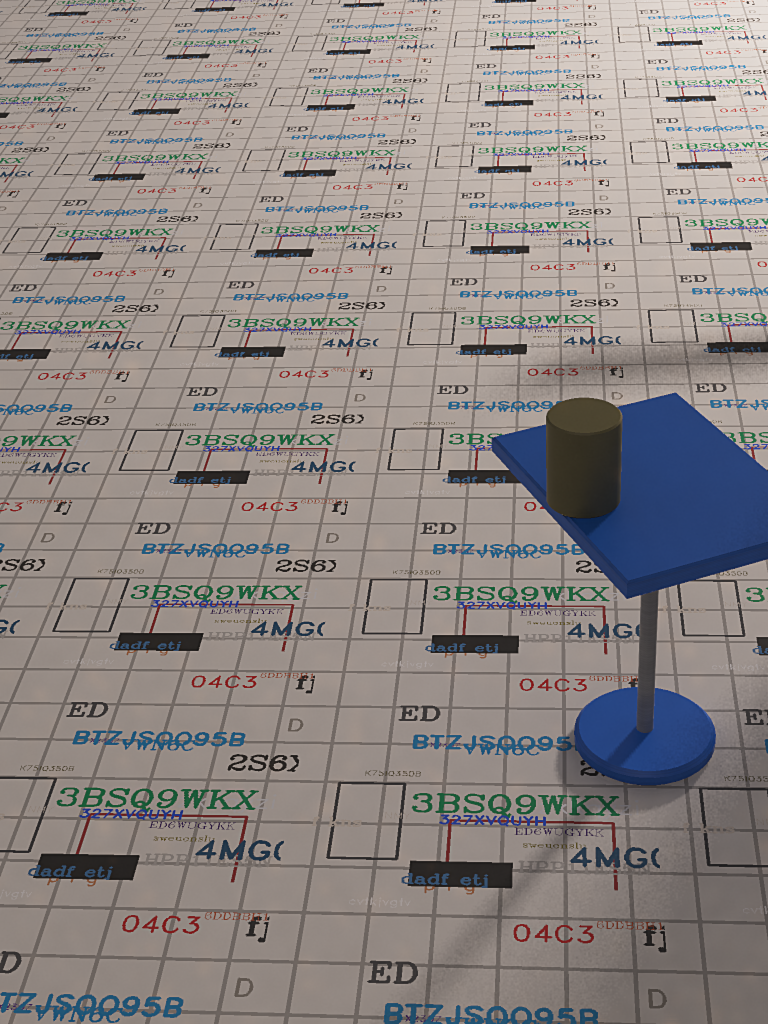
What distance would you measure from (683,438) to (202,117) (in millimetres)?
860

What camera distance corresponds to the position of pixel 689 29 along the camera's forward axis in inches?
62.12

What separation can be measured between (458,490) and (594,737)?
22.4 cm

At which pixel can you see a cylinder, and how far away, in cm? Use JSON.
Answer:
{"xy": [583, 457], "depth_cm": 62.7}

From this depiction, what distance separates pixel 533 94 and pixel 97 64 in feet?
1.378

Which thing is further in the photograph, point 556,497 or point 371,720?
point 371,720

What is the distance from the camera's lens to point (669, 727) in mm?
730

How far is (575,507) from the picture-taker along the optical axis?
0.639 meters

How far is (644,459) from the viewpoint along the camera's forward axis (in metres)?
0.676

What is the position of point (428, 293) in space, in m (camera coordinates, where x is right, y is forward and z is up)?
(0.029, 1.127, 0.144)

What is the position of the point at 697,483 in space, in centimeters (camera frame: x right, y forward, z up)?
(12.1, 65.9, 1.1)

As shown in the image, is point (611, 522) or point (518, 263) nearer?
point (611, 522)

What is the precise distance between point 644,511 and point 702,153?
738 millimetres

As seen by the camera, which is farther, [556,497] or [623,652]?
[623,652]

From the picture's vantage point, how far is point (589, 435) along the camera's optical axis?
62.2cm

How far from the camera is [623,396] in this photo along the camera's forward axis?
0.994m

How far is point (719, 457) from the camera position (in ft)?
2.212

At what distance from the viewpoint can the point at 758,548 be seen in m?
0.621
